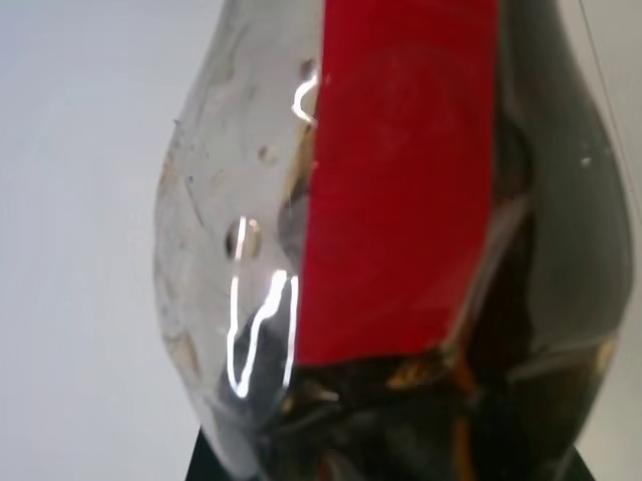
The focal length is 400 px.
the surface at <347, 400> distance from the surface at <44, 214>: 36 centimeters
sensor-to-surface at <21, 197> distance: 34 centimeters
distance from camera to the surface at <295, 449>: 6 centimeters
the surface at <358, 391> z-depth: 7 centimeters
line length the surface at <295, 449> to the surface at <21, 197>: 38 centimeters
